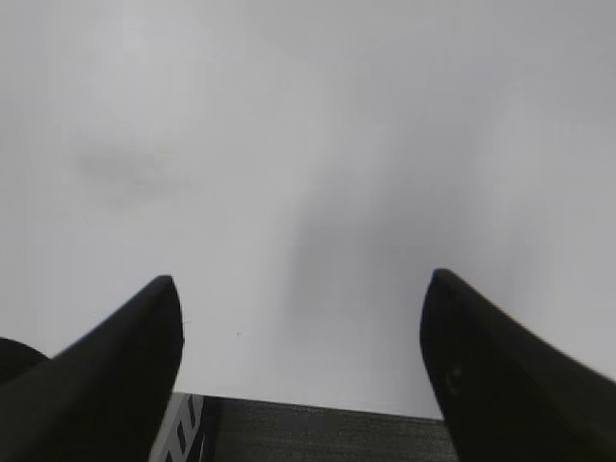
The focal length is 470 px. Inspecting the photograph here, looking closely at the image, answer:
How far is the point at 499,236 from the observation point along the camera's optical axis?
287 millimetres

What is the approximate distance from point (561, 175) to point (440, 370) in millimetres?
218

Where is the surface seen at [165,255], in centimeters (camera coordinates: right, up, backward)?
(-8.4, -2.4, -27.4)

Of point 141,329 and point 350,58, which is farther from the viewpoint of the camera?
point 350,58

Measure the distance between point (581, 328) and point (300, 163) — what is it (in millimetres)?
210

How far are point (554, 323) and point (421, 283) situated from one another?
93 mm

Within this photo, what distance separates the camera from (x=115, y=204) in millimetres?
265

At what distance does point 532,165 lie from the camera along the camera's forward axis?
0.916 ft

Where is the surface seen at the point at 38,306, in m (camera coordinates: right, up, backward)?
(-0.157, -0.054, -0.274)

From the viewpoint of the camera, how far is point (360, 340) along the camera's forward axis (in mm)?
295

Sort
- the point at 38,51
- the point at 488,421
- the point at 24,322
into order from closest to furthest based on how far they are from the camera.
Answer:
the point at 488,421, the point at 38,51, the point at 24,322

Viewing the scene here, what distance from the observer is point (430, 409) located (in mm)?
311

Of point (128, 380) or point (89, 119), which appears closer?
point (128, 380)

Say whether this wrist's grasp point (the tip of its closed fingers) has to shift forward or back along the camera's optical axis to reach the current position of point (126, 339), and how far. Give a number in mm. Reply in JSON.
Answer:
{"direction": "back", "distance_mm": 34}

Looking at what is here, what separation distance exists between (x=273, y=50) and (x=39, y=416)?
8.75 inches

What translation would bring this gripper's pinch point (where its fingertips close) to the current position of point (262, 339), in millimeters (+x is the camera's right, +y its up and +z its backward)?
(-28, -52, -169)

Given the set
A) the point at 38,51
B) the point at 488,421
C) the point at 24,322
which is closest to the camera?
the point at 488,421

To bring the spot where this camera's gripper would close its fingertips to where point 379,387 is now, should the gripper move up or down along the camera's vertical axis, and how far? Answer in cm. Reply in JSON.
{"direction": "down", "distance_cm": 8.6}

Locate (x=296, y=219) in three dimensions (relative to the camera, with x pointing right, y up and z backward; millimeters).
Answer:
(-8, -4, -275)

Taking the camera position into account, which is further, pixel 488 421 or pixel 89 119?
pixel 89 119

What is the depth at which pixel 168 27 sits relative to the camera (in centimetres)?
24.7

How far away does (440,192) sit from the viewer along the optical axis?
27.8 cm

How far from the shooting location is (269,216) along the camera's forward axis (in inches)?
10.76

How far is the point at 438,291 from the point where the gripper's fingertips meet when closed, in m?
0.03

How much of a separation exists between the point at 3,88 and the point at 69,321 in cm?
13.3

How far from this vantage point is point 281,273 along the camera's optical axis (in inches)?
11.09

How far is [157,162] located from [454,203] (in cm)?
17.3
